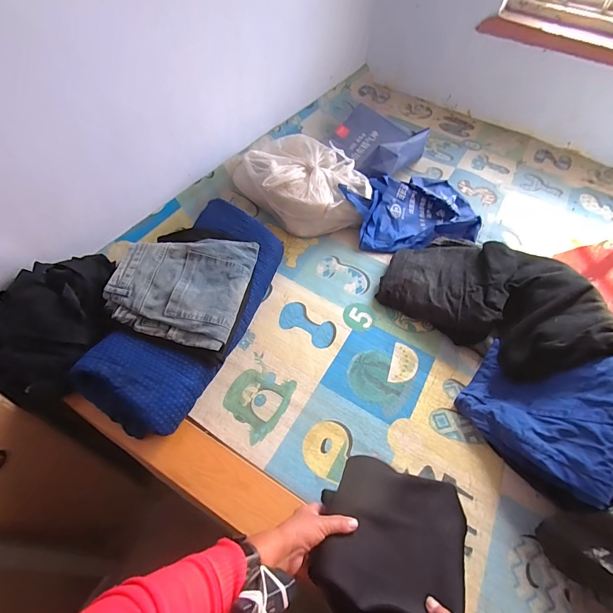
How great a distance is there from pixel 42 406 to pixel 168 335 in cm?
27.4

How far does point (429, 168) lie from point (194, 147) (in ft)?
2.78

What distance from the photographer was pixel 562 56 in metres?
1.29

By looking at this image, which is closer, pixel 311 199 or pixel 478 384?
pixel 478 384

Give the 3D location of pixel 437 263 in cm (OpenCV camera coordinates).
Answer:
(33.7, -11.1, 91.4)

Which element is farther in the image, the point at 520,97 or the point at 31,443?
the point at 520,97

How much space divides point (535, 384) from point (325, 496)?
478 millimetres

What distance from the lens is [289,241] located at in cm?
102.0

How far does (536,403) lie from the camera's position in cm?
70.5

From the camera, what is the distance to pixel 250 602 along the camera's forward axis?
0.35 m

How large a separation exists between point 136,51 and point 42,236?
416 mm

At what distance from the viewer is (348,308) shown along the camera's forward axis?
2.942ft

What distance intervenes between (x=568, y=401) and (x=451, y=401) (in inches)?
8.15

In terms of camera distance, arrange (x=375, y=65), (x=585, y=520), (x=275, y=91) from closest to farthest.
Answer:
1. (x=585, y=520)
2. (x=275, y=91)
3. (x=375, y=65)

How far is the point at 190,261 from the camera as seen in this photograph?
0.74 metres

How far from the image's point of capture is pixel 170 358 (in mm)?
672

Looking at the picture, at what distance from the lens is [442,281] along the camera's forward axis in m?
0.87

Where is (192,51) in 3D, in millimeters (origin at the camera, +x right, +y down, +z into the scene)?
(-268, -596, 832)

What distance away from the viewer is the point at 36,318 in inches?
24.65

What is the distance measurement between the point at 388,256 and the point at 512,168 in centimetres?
78.7

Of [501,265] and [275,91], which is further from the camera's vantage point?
[275,91]

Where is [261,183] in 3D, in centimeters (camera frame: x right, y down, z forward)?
(-12.3, -33.1, 95.8)

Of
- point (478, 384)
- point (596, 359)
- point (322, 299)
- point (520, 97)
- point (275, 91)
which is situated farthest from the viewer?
point (520, 97)
